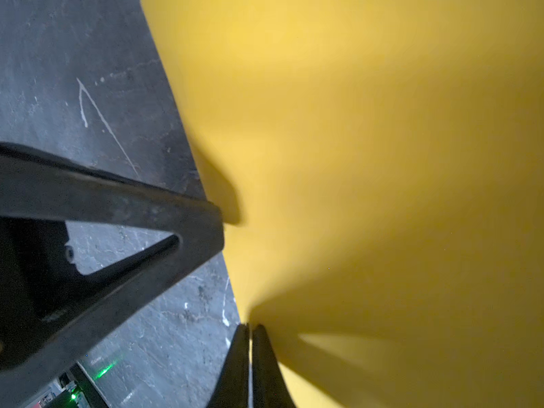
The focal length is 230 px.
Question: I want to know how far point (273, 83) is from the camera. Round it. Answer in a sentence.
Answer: The distance from the camera to point (273, 83) is 6cm.

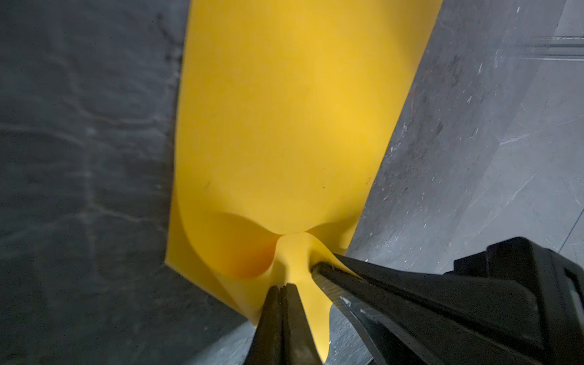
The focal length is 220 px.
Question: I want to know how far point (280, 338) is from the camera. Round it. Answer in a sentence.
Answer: The distance from the camera to point (280, 338) is 7cm.

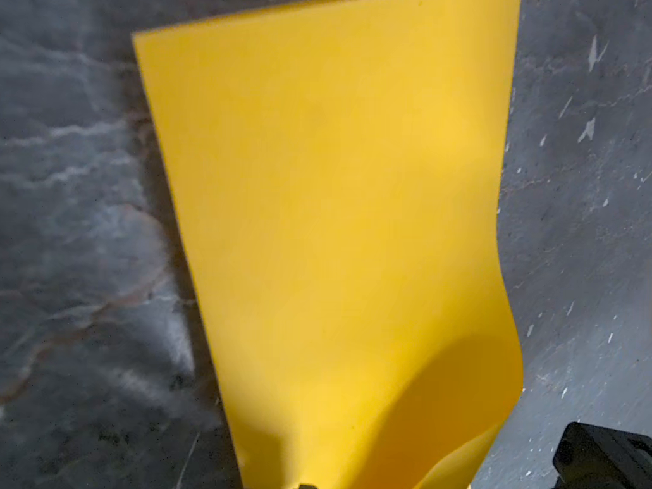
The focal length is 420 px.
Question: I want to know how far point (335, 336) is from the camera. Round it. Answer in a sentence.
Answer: The distance from the camera to point (335, 336) is 10cm.

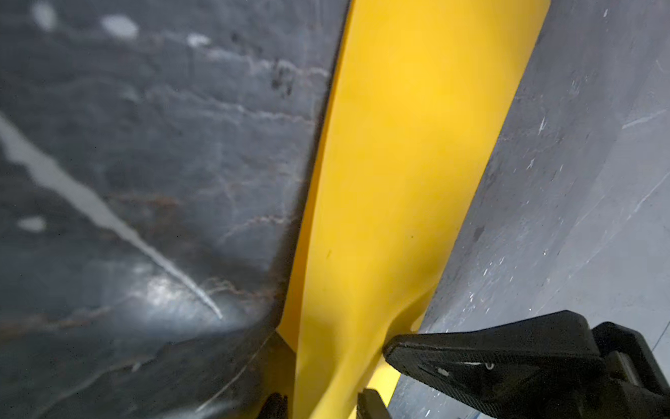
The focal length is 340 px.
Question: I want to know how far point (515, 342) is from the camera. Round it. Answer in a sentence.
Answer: The distance from the camera to point (515, 342) is 13cm.

